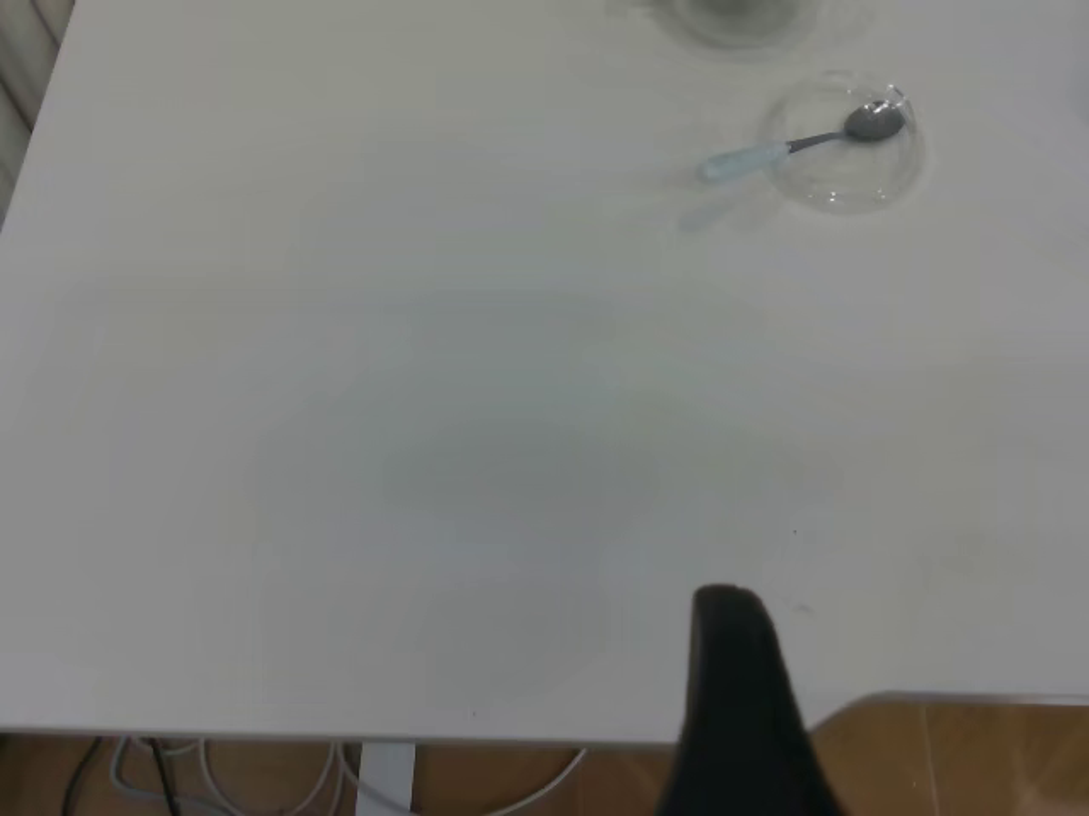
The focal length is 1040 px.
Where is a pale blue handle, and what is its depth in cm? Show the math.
Pixel: (727, 165)
Opposite edges: (699, 173), (789, 151)
Apparent size = sqrt((789 - 699)^2 + (173 - 151)^2) = 93 px
Real size ≈ 5.0 cm
Depth = focal length * real size / apparent size = 1040 * 5.0 / 93 = 55.9 cm
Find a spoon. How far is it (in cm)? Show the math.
Pixel: (878, 119)
Opposite edges: (705, 178), (900, 113)
Apparent size = sqrt((900 - 705)^2 + (178 - 113)^2) = 206 px
Real size ≈ 11.7 cm
Depth = focal length * real size / apparent size = 1040 * 11.7 / 206 = 59.1 cm
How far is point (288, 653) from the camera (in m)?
0.46
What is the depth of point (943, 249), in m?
0.55
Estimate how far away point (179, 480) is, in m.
0.50
